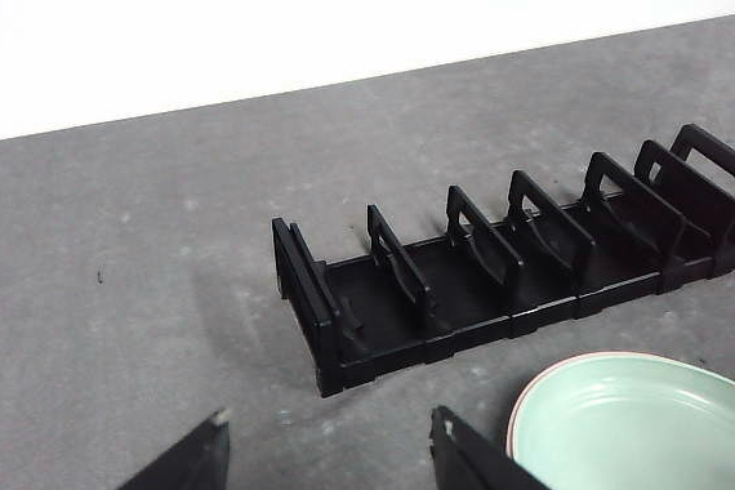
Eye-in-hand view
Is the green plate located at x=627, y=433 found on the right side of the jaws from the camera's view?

Yes.

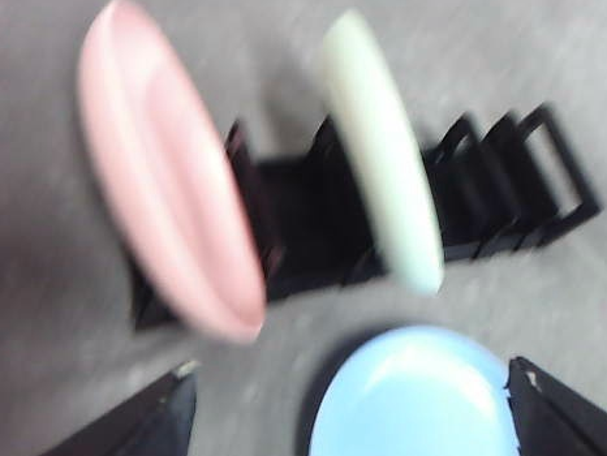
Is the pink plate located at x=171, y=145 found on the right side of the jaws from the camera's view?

No.

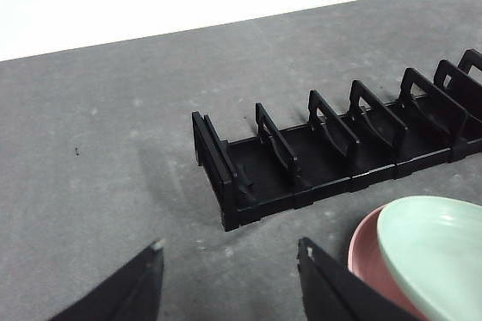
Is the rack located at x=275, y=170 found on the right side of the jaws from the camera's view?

Yes.

